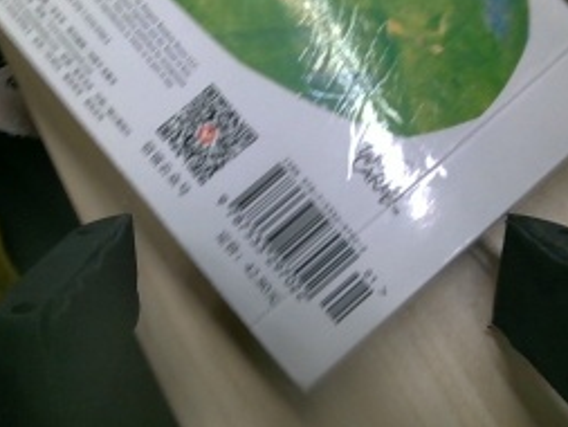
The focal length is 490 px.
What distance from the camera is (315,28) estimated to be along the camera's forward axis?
0.106 meters

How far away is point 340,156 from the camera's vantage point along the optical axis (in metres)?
0.093

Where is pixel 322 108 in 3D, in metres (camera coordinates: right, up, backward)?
(0.008, 0.021, -0.098)

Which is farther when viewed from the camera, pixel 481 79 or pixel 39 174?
pixel 39 174

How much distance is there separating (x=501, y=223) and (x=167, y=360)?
0.082 metres

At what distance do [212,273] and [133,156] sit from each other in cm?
3.1

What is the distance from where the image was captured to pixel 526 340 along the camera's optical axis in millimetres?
83

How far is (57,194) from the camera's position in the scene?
0.742ft

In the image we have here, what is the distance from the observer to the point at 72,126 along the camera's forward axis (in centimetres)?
14.7

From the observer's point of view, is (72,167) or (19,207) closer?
(72,167)

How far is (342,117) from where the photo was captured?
0.314 feet

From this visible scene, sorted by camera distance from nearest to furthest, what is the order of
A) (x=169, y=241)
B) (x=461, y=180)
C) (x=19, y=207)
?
(x=461, y=180)
(x=169, y=241)
(x=19, y=207)

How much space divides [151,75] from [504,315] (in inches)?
3.43

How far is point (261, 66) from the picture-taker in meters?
0.106

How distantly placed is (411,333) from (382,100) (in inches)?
2.02

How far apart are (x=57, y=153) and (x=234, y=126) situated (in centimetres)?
7.0

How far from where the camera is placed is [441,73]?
0.104 m

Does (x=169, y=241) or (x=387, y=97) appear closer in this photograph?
(x=387, y=97)

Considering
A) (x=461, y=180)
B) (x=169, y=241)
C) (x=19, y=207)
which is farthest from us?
(x=19, y=207)

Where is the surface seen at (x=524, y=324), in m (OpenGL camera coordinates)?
(0.041, -0.019, -0.083)

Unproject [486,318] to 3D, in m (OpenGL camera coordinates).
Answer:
(0.044, -0.023, -0.107)

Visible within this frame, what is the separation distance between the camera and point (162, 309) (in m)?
0.119
